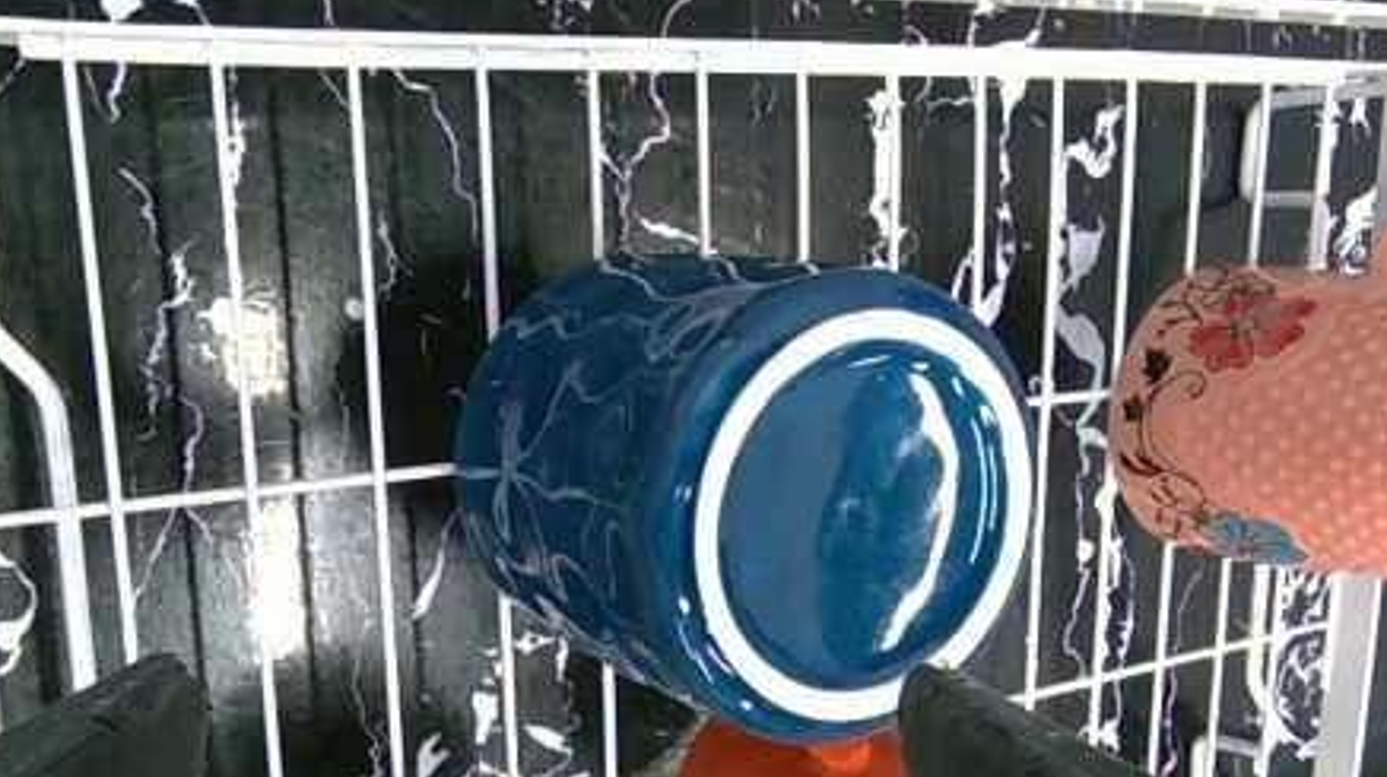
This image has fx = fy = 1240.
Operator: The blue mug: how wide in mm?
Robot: 78 mm
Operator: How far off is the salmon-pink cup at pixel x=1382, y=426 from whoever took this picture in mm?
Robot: 280 mm
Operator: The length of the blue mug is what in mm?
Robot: 115 mm
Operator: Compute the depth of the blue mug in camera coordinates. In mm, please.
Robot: 197 mm
